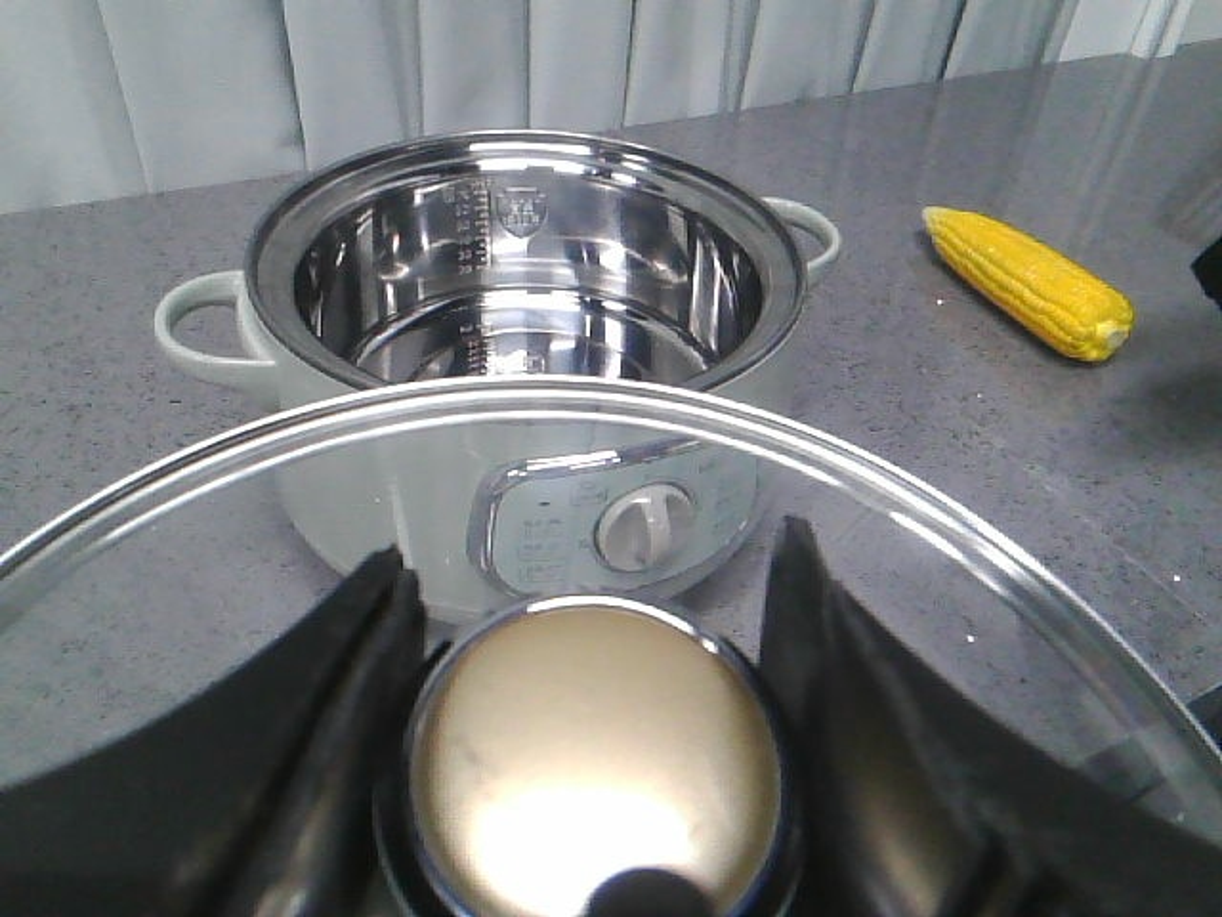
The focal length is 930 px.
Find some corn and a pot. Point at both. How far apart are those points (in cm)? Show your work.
Corn: at (1054, 297), depth ≈ 58.5 cm
Pot: at (503, 253), depth ≈ 50.6 cm
Offset in the image plane ≈ 33.4 cm
Depth offset = 58.5 - 50.6 = 7.9 cm
Straight-line distance = √(offset in the image plane² + depth offset²) = √(33.4² + 7.9²) = 34.3 cm
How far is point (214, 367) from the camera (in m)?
0.349
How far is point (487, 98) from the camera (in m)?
0.782
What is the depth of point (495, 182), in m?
0.486
